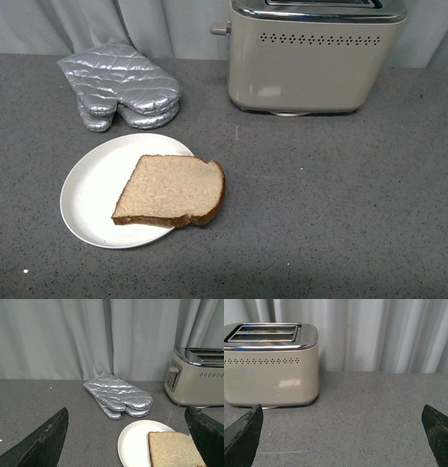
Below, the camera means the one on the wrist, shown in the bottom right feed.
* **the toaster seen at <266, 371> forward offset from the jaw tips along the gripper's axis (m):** 0.297
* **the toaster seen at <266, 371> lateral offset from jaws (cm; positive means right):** -13.7
